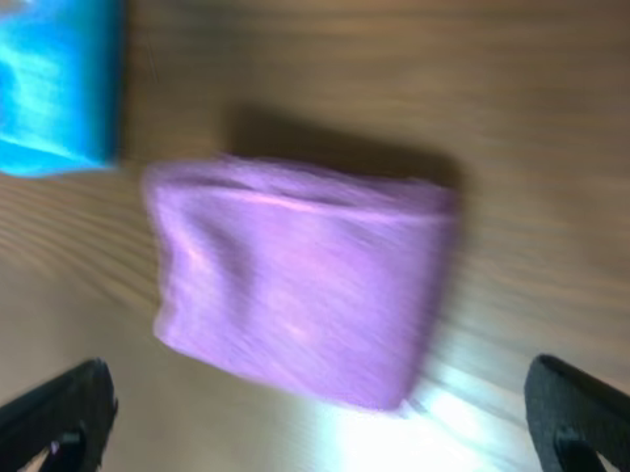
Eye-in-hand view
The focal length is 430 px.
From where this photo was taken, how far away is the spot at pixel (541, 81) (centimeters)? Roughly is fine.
17 centimeters
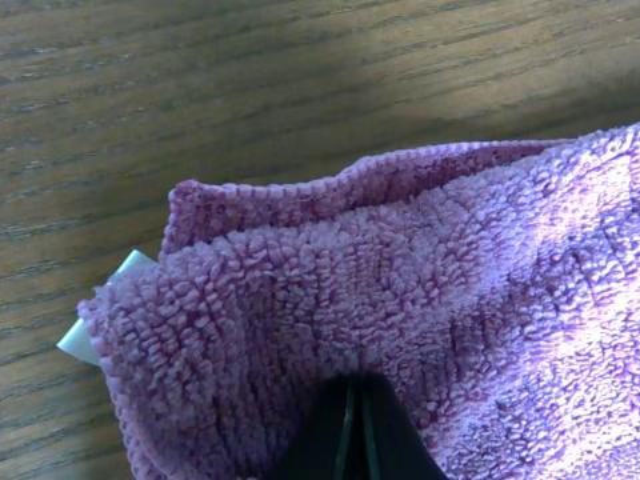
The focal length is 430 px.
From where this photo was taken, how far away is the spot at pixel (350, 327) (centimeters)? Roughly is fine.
8 centimeters
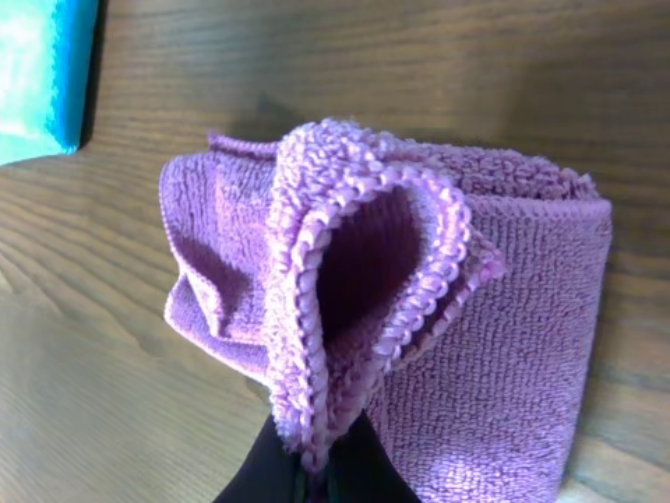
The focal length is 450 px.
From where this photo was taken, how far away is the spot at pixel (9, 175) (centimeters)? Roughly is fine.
34 centimeters
